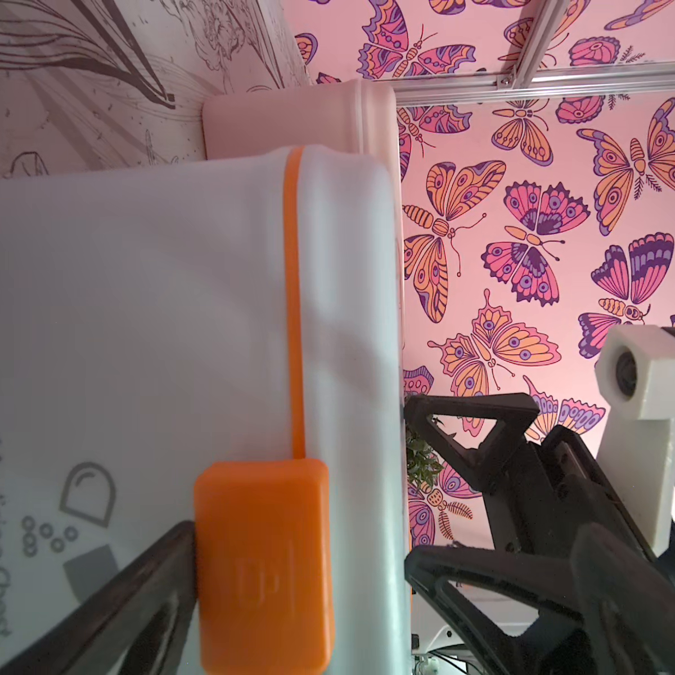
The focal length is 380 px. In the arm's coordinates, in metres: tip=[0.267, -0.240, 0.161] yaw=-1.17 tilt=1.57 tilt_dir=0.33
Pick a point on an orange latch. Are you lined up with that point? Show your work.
Orange latch: pixel (261, 561)
Where the gripper would land, going straight down: (97, 559)
Error right in the image ≈ -0.013 m (measured parallel to the ground, though from here the point appears right of the landing spot)
Error up in the image ≈ -0.010 m
Image right, in the arm's axes = (cos(yaw), sin(yaw)) = (cos(-1.17), sin(-1.17)) = (0.390, -0.921)
Image up, in the arm's axes = (-sin(yaw), cos(yaw)) = (0.921, 0.390)
Move = error right × image right + error up × image up = -0.013 × (0.390, -0.921) + (-0.010) × (0.921, 0.390) = (-0.014, 0.008) m
New position = tip + move = (0.267, -0.240) + (-0.014, 0.008) = (0.253, -0.232) m
Length of the move = √((-0.014)² + 0.008²) = 0.016 m
Lined up (within 0.02 m)? 0.016 < 0.02, so yes
